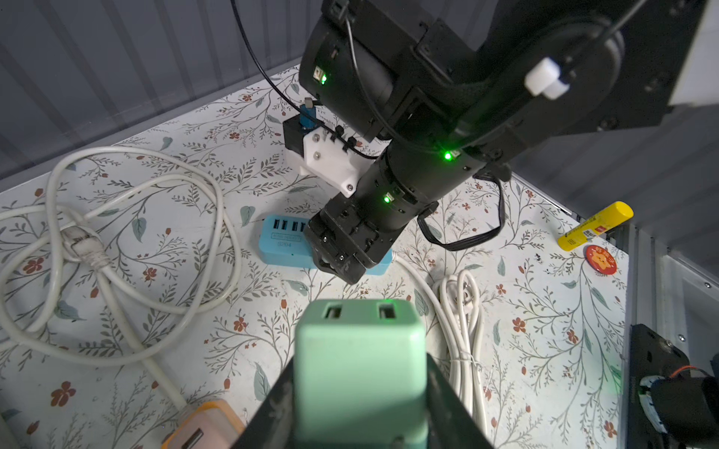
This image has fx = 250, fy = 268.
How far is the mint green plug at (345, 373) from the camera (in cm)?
6.8
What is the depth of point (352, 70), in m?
0.136
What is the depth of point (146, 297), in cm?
25.2
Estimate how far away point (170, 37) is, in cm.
37.0
